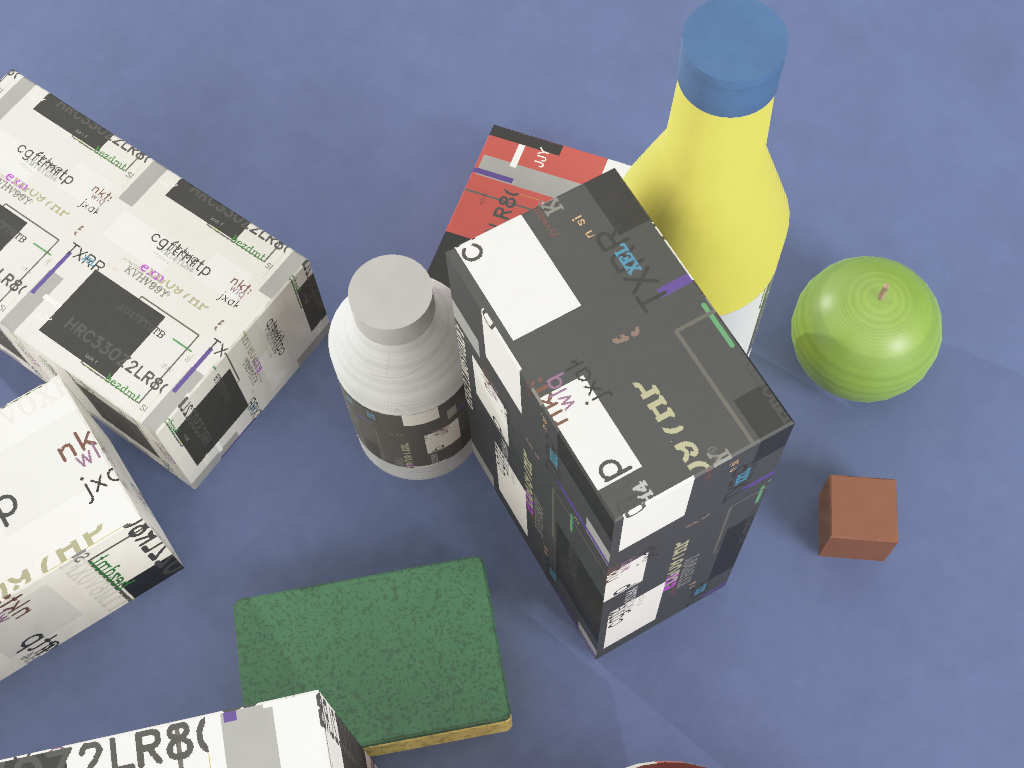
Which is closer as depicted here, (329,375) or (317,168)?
(329,375)

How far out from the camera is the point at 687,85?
39.4cm

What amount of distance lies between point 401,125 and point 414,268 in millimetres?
188

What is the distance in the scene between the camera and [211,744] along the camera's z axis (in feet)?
1.256

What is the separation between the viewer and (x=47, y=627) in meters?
0.535

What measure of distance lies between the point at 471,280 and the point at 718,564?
6.48 inches

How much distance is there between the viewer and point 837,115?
0.650m

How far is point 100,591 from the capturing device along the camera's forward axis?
537 millimetres

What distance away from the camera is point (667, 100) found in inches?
25.83

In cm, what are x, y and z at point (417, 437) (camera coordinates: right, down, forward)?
(-3.7, 2.1, 53.7)

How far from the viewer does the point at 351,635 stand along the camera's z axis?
20.66 inches

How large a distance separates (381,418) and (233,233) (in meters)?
0.105

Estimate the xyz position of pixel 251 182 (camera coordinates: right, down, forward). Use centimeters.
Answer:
(-12.3, -9.5, 64.3)

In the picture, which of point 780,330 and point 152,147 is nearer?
point 780,330

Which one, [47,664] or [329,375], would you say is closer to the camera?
[47,664]

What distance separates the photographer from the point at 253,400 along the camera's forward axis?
581 millimetres

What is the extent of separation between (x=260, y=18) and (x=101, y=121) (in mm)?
94
